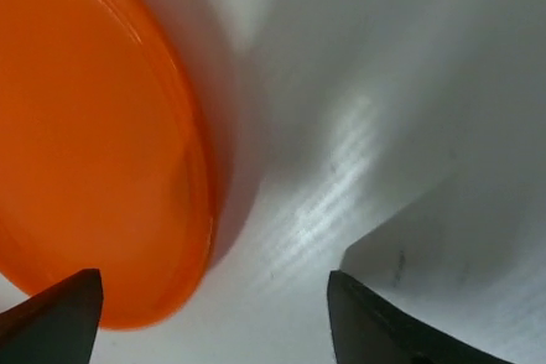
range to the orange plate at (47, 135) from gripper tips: 91 mm
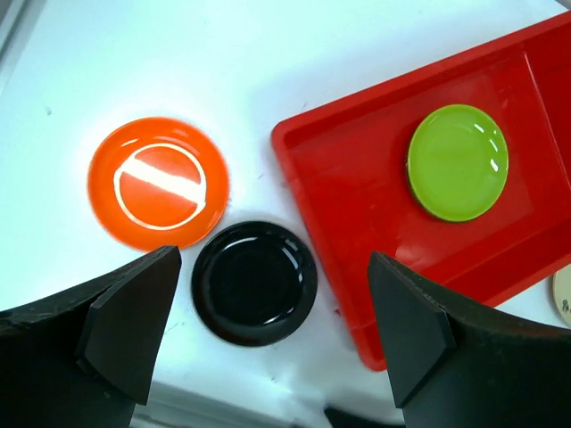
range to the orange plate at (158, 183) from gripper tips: 292 mm
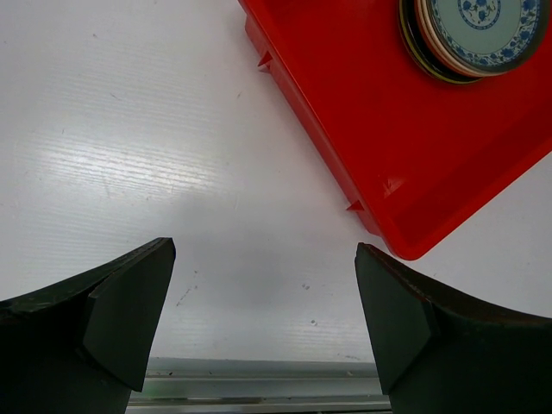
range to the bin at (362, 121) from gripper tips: 268 mm
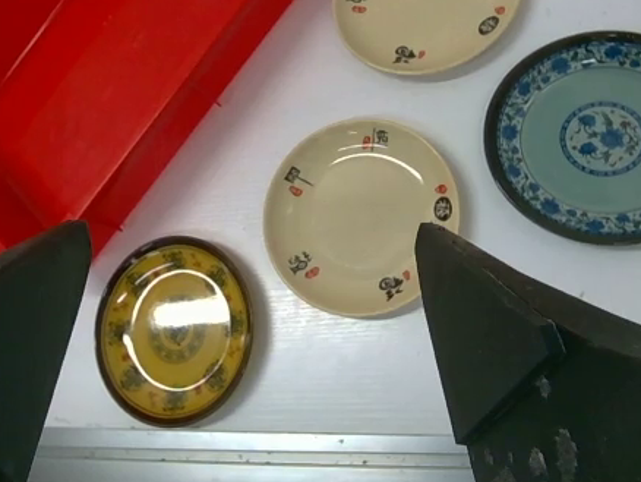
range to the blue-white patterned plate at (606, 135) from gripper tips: 341 mm
